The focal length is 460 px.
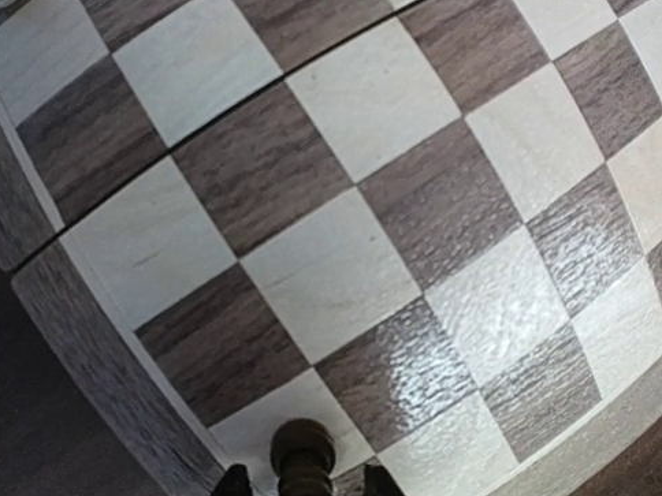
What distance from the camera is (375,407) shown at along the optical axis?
107mm

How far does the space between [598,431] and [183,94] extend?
14.5 cm

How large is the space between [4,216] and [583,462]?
17.5cm

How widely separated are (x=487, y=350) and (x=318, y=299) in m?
0.044

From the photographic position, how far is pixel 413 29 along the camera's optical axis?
0.099 meters

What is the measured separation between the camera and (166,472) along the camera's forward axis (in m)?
0.104

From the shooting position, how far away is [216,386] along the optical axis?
103 millimetres

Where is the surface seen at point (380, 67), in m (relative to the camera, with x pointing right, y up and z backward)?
(0.012, 0.041, -0.099)

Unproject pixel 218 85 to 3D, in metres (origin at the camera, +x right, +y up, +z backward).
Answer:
(-0.025, 0.036, -0.096)

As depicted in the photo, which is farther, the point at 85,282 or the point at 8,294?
the point at 8,294

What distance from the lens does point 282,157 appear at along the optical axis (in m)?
0.099

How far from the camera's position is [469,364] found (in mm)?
108

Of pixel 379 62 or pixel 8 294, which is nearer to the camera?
pixel 379 62

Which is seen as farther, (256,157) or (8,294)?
(8,294)

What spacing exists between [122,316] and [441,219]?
7.7 centimetres

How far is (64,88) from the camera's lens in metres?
0.093

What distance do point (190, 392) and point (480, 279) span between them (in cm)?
7.4

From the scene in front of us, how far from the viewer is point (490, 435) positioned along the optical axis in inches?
4.36

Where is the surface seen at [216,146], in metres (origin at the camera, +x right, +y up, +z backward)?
(-0.025, 0.022, -0.098)

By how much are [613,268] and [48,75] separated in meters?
0.154

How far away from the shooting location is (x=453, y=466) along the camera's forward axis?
0.363 feet
